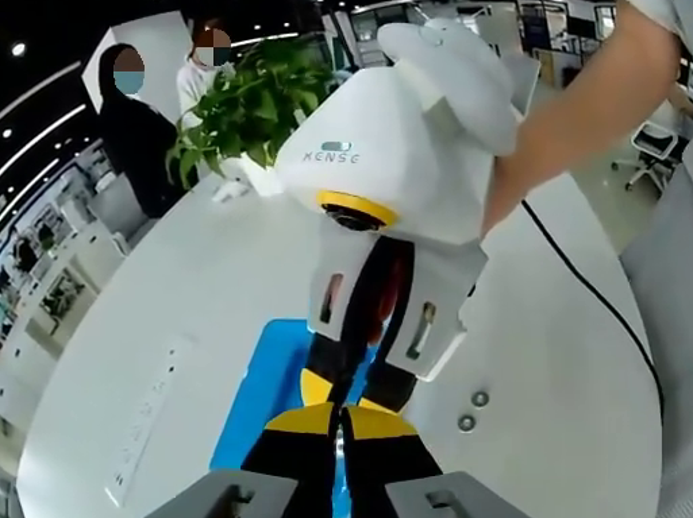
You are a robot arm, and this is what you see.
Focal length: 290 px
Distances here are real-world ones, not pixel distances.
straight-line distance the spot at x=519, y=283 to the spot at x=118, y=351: 66.8 cm.
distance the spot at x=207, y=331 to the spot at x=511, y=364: 39.2 cm.
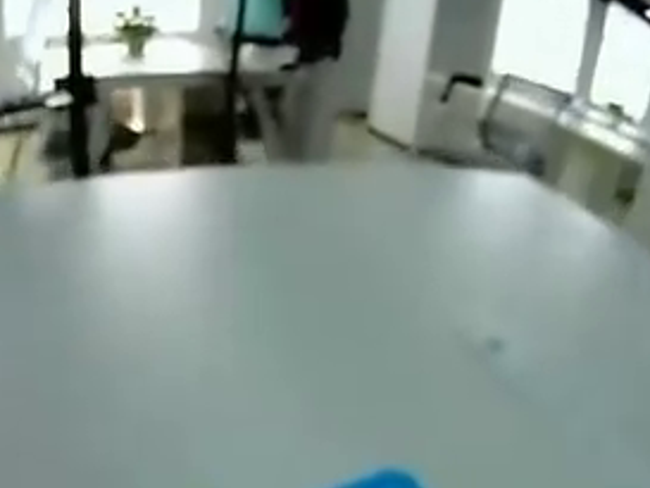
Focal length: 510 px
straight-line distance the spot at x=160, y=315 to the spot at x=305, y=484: 19.7 cm.
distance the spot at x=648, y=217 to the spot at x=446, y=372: 213.0 cm.
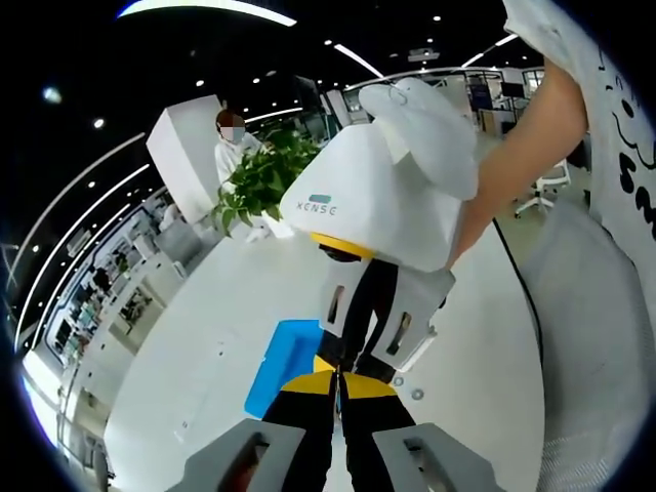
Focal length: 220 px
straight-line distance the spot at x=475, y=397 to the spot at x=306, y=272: 44.3 cm.
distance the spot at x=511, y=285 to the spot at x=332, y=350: 34.0 cm.
